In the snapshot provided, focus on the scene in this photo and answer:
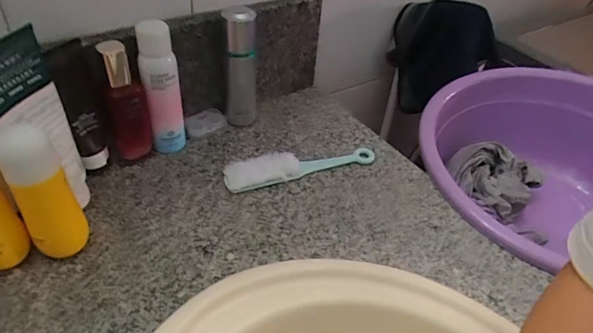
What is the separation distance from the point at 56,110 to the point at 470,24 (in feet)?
2.206

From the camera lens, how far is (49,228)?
1.341 ft

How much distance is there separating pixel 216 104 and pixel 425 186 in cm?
32.5

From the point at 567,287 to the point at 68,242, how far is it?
45.2cm

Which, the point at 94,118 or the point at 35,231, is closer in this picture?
the point at 35,231

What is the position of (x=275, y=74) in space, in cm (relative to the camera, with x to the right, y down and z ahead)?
(-3.3, -14.5, 66.7)

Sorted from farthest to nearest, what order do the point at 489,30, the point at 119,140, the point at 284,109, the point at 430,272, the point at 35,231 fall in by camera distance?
the point at 489,30 → the point at 284,109 → the point at 119,140 → the point at 430,272 → the point at 35,231

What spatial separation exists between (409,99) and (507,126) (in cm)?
18.7

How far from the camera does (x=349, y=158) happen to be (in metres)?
0.585

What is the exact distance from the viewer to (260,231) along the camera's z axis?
0.489 metres

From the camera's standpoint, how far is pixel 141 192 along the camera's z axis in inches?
20.45

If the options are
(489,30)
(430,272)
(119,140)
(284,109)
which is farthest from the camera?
(489,30)

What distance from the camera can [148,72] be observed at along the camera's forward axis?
19.50 inches

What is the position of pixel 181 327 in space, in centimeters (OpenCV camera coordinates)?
(-10.6, 14.8, 38.9)

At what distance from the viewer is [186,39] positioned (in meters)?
0.541

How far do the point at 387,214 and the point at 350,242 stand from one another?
0.068 metres

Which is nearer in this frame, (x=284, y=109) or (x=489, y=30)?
(x=284, y=109)

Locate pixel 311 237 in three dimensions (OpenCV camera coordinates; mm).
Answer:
(17, 82, 487)

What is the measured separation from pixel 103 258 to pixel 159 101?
0.643ft

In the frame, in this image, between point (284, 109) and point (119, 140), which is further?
point (284, 109)

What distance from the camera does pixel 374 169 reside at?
578mm

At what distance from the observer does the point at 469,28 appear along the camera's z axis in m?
0.758

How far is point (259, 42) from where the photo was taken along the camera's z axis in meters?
0.613
